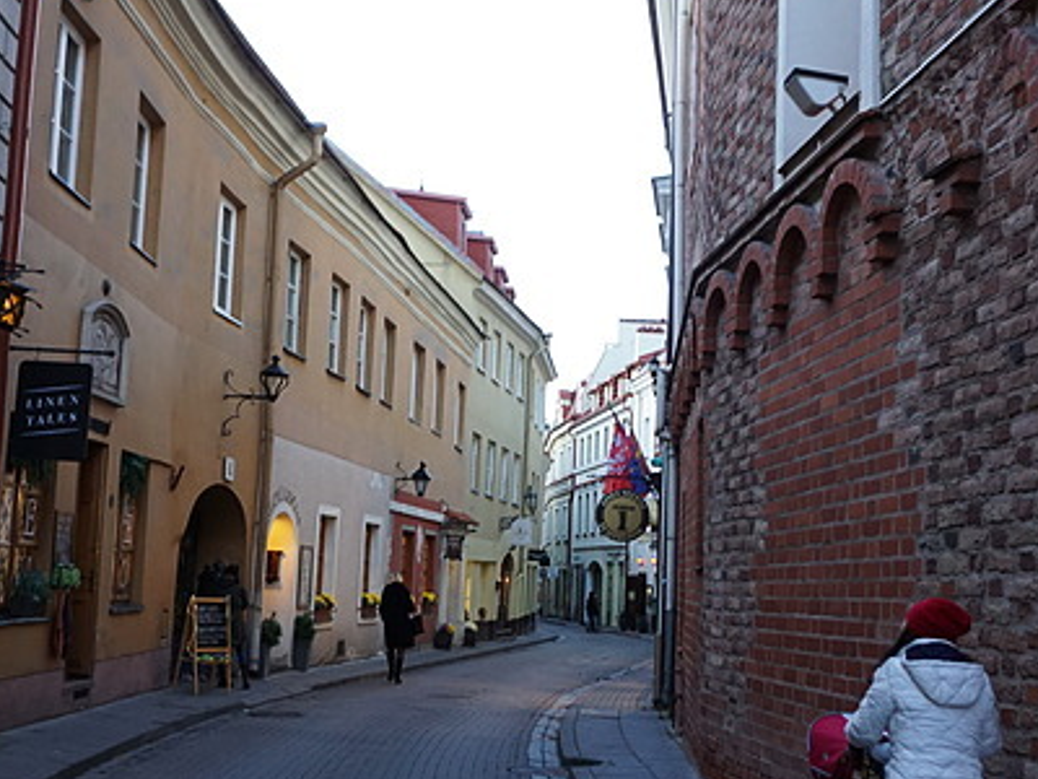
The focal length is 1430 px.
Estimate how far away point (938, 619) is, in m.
5.12
